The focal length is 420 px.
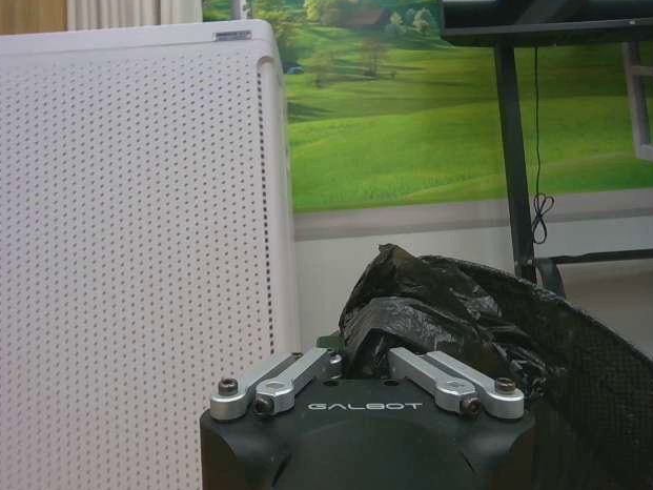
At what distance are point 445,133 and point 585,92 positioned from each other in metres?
0.453

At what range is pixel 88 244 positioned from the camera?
2.427 feet

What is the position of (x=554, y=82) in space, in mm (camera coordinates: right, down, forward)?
(705, -502, 1274)

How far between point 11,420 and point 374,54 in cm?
127.7

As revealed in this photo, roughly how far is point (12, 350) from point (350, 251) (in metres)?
0.832

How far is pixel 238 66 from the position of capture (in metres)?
0.761

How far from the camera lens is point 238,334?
2.368 ft

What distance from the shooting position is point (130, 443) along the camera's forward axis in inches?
27.97

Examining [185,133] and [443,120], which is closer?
[185,133]

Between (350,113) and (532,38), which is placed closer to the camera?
(532,38)

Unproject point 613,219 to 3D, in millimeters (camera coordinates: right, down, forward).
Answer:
(866, -78, 1237)

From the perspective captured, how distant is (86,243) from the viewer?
2.427 ft

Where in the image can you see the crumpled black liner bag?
(434, 318)

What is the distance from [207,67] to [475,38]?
68.4 cm

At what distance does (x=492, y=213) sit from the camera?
124.8 cm

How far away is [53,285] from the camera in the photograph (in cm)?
73.5

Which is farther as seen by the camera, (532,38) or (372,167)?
(372,167)

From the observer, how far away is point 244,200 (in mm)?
741
